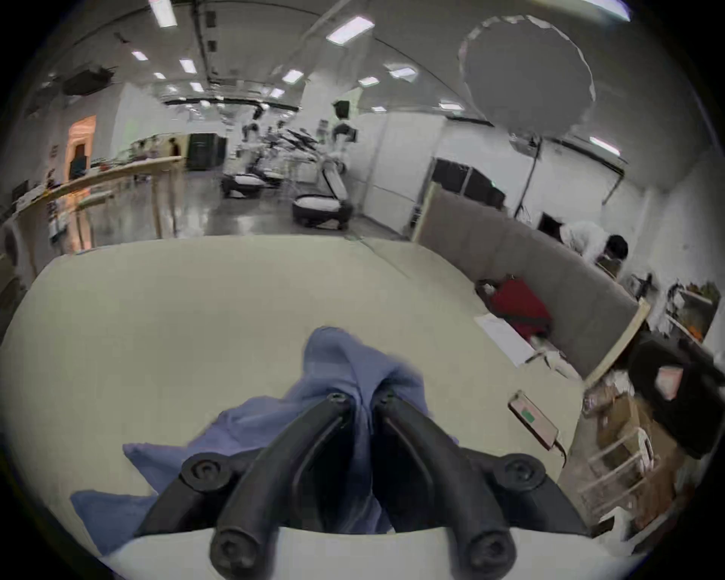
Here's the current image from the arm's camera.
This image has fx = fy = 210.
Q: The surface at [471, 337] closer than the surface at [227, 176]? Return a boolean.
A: True
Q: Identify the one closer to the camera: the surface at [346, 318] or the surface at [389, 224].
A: surface at [346, 318]
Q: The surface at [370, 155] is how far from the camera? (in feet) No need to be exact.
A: 9
